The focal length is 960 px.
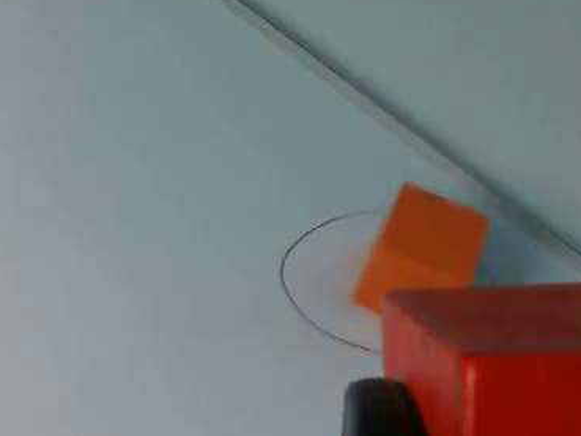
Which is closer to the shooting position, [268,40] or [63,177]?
[63,177]

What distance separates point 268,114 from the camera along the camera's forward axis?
606mm

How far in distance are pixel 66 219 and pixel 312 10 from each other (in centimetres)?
26.9

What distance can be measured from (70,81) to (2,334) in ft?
0.615

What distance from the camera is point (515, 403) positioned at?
9.3 cm

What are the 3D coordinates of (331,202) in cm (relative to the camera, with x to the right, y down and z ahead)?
(2.4, -0.9, 56.8)

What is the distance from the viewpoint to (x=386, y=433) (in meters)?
0.100

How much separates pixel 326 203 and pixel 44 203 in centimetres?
16.1

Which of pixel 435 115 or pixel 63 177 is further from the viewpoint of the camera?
pixel 435 115

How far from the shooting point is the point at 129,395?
1.514 ft

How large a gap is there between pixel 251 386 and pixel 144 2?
30.1 cm

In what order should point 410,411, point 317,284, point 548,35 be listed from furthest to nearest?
point 548,35 > point 317,284 > point 410,411

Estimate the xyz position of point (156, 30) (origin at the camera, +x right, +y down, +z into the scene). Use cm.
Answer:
(-8.9, -12.5, 63.8)

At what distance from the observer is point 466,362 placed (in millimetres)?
93

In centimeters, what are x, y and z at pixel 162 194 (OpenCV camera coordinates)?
(-7.3, -1.3, 54.7)

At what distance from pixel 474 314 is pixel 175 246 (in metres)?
0.419

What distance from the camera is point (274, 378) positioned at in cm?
48.4

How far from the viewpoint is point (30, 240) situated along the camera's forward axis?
0.507 meters

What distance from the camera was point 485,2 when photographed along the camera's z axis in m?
0.742

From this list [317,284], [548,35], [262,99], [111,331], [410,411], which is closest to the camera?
[410,411]

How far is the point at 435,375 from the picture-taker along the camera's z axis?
0.102 m

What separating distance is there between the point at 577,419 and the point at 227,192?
47.0 centimetres

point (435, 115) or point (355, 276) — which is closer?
point (355, 276)
